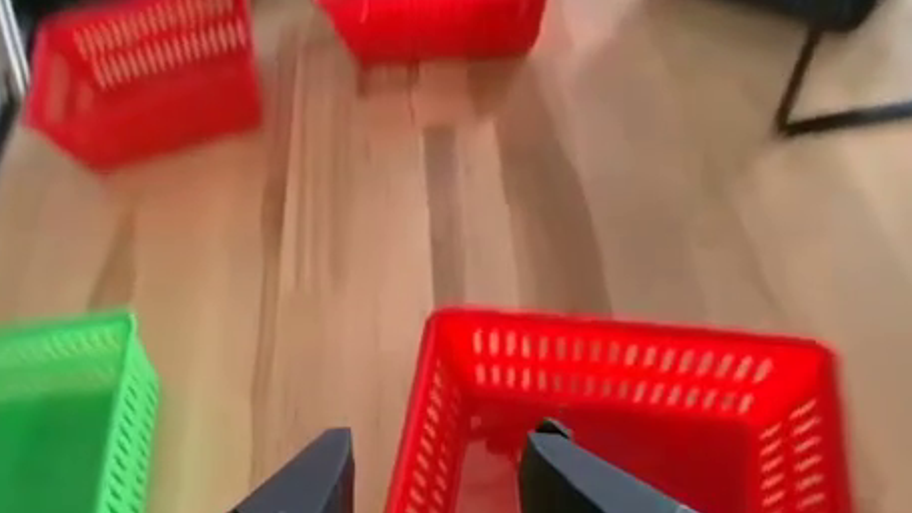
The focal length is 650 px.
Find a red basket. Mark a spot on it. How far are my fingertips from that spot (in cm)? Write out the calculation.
Where the fingertips would meet: pixel (441, 453), depth ≈ 10.9 cm
Red basket: pixel (119, 53), depth ≈ 47.6 cm
Forward = object depth − fingertip depth = 47.6 − 10.9 = 36.7 cm
Right of the fingertips ≈ -20.2 cm
Down from the fingertips ≈ -23.2 cm
Distance = √(forward² + right² + down²) = √(36.7² + (-20.2)² + (-23.2)²) = 47.9 cm
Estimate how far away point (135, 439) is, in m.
0.307
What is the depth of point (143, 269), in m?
0.393
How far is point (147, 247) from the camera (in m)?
0.403
